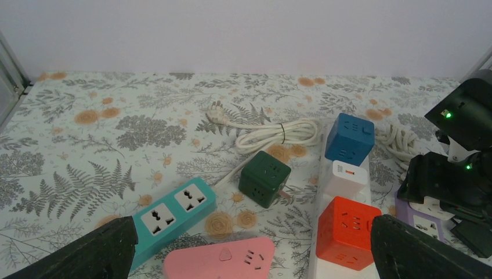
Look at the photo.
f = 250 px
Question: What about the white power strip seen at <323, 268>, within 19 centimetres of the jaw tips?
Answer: No.

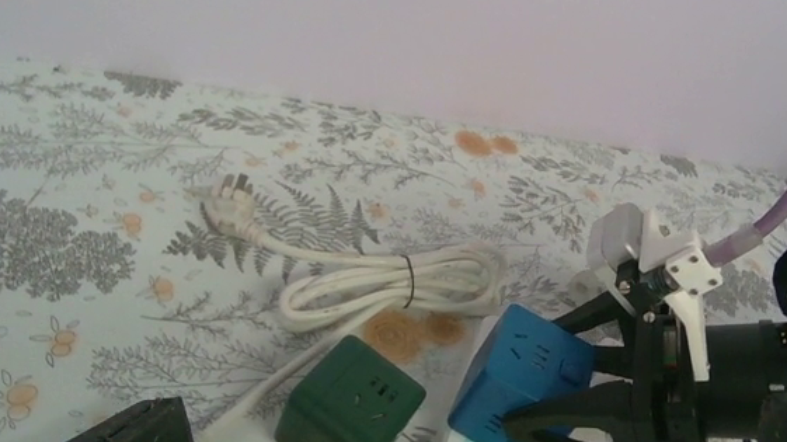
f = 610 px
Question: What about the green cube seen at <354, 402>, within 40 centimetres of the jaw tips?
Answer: Yes.

